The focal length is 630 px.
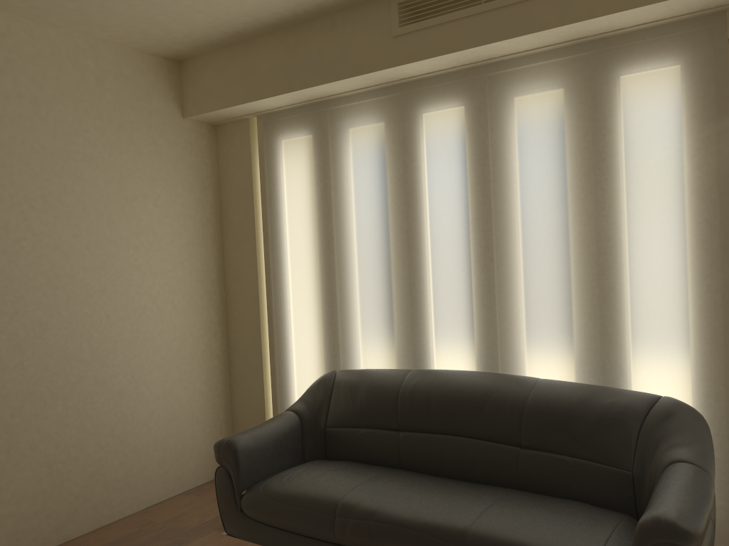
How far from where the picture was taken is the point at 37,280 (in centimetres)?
357

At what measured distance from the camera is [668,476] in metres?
2.48

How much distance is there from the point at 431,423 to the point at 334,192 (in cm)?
162

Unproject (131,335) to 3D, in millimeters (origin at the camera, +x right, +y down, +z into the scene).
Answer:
(-1498, 405, 4057)

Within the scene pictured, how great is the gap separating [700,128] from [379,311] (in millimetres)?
1997

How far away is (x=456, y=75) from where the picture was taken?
356 centimetres

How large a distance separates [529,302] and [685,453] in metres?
1.08

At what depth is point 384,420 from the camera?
3446 millimetres

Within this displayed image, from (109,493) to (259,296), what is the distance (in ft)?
5.20

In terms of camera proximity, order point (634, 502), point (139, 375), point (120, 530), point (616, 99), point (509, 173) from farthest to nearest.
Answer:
1. point (139, 375)
2. point (120, 530)
3. point (509, 173)
4. point (616, 99)
5. point (634, 502)

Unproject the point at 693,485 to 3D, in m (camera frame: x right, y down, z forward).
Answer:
(1.25, 0.81, 2.39)

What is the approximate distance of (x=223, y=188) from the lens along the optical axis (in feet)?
15.4

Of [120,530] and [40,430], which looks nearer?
[40,430]

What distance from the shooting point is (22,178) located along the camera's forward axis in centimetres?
351

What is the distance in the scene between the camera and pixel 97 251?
3876mm

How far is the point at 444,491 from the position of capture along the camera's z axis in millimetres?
2915

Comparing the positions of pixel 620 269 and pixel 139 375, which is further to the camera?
pixel 139 375

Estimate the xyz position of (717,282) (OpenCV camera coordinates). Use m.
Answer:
(1.62, 0.04, 2.89)

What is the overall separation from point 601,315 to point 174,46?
10.2ft

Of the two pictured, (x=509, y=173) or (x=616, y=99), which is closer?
(x=616, y=99)

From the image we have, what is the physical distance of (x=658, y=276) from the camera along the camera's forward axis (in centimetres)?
303

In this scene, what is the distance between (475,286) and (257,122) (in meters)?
2.00

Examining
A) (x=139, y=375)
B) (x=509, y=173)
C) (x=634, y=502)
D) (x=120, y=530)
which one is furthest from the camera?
(x=139, y=375)
